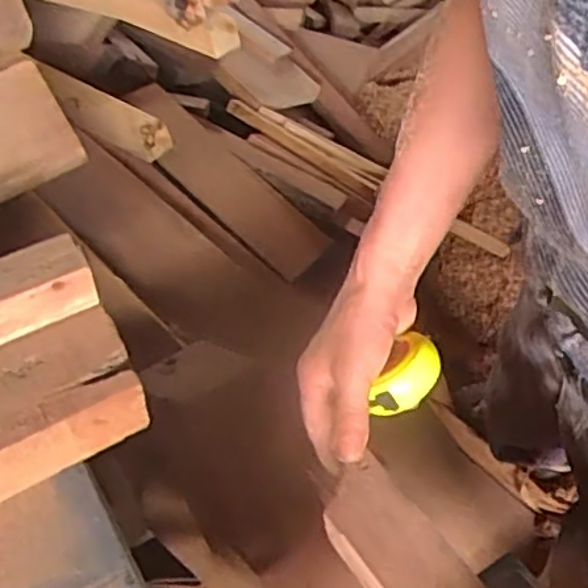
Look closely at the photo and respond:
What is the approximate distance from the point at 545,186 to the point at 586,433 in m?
0.259

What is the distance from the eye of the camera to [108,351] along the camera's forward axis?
0.614m

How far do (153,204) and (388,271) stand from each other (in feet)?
2.304

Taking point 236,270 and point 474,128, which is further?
point 236,270

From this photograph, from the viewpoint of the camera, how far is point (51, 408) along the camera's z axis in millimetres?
577

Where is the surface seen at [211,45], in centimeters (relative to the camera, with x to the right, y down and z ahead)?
(-11.6, -35.0, 104.7)

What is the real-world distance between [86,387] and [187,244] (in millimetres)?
586

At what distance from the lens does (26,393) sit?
594mm

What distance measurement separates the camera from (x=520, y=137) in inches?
14.66

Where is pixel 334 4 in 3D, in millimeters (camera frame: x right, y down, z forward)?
(142, -1000, 2555)

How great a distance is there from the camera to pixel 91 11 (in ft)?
4.495

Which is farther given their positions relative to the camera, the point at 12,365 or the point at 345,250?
the point at 345,250

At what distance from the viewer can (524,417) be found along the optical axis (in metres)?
1.157

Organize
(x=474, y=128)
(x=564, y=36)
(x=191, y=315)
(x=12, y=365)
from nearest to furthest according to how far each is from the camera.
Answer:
(x=564, y=36) < (x=474, y=128) < (x=12, y=365) < (x=191, y=315)

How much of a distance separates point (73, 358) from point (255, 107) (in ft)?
3.763

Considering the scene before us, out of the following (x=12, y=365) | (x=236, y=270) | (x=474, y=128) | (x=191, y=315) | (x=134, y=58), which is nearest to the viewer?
(x=474, y=128)

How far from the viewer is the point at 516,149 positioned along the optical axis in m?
0.375

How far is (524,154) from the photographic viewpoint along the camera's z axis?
37.0cm

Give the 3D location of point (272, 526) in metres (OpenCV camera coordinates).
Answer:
(-0.025, 0.284, 0.902)

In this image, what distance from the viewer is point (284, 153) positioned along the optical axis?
154.9 cm

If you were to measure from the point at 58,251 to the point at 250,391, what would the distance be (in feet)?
1.225

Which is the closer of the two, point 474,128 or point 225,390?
point 474,128

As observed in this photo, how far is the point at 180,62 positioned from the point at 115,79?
0.347 m
